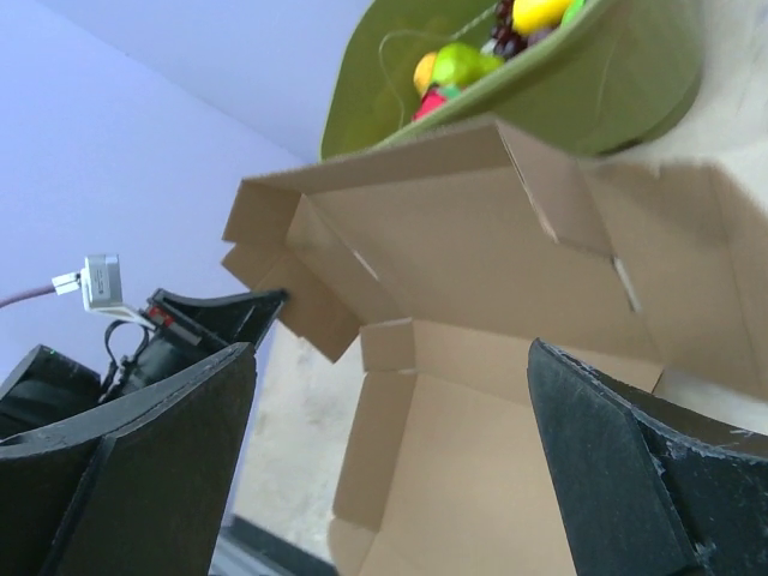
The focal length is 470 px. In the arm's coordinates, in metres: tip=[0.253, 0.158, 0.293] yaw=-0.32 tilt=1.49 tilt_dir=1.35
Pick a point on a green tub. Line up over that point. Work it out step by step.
Green tub: at (612, 81)
Where the gripper would land: (724, 474)
Gap right in the picture ≈ 0.050 m (measured parallel to the ground, though from here the point appears left of the landing spot)
Gap up in the picture ≈ 0.258 m
Picture right, in the arm's axes = (cos(yaw), sin(yaw)) = (cos(-0.32), sin(-0.32)) = (0.949, -0.315)
Picture up, in the arm's axes = (-sin(yaw), cos(yaw)) = (0.315, 0.949)
Move = gap right × picture right + gap up × picture up = 0.050 × (0.949, -0.315) + 0.258 × (0.315, 0.949) = (0.129, 0.229) m
Goal = tip + move = (0.253, 0.158) + (0.129, 0.229) = (0.382, 0.387) m
Length of the move = √(0.129² + 0.229²) = 0.263 m
Lined up before moving (within 0.02 m)? 0.263 ≥ 0.02, so no
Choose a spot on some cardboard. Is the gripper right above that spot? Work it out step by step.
Cardboard: at (465, 243)
Where the gripper would land: (724, 474)
Gap right in the picture ≈ -0.073 m
Gap up in the picture ≈ 0.158 m
Picture right, in the arm's axes = (cos(yaw), sin(yaw)) = (cos(-0.32), sin(-0.32)) = (0.949, -0.315)
Picture up, in the arm's axes = (-sin(yaw), cos(yaw)) = (0.315, 0.949)
Move = gap right × picture right + gap up × picture up = -0.073 × (0.949, -0.315) + 0.158 × (0.315, 0.949) = (-0.020, 0.173) m
Goal = tip + move = (0.253, 0.158) + (-0.020, 0.173) = (0.233, 0.331) m
Length of the move = √((-0.020)² + 0.173²) = 0.174 m
Lined up (within 0.02 m)? 0.174 ≥ 0.02, so no
